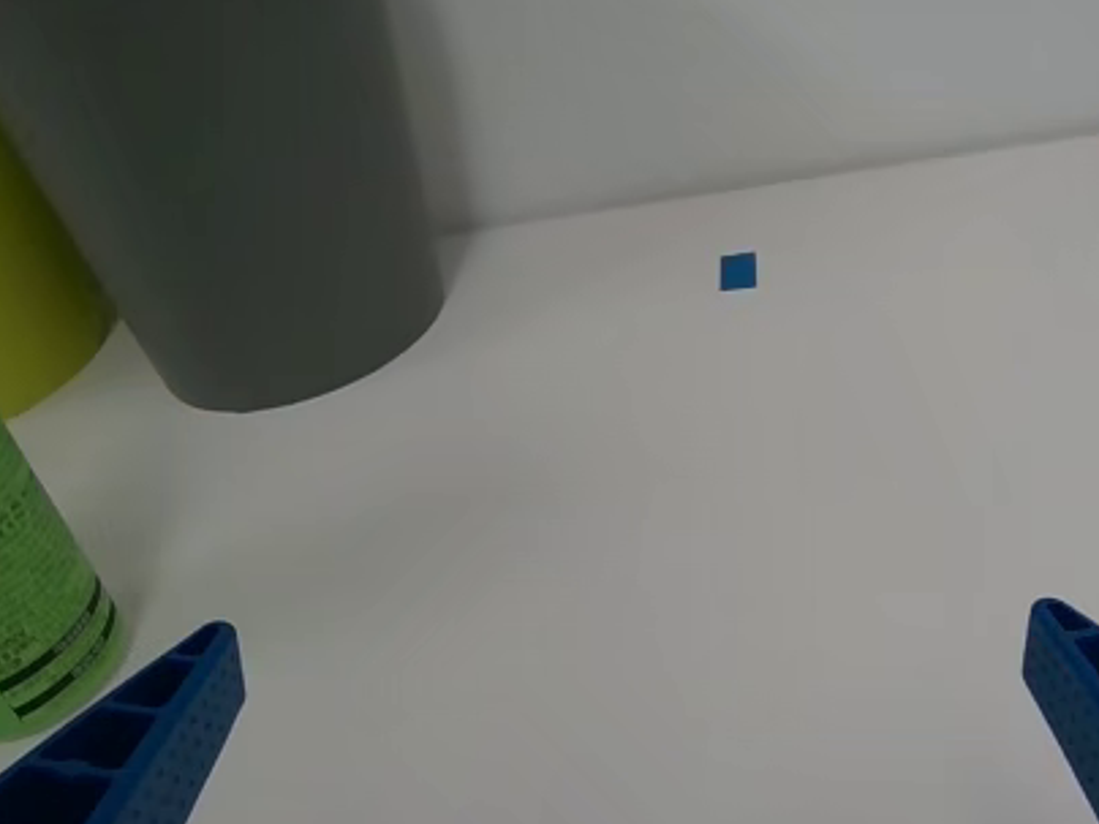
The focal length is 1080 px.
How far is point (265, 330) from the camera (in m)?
0.506
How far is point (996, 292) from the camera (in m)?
0.500
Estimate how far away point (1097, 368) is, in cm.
43.7
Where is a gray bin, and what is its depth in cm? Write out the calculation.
Position in the image: (257, 140)
Endpoints: (39, 181), (406, 104)
Size in the image = sqrt((406 - 39)**2 + (181 - 104)**2) = 375 px
Physical size ~ 17.0 cm
Depth = focal length * physical size / size in the image = 1080 * 17.0 / 375 = 49.0 cm
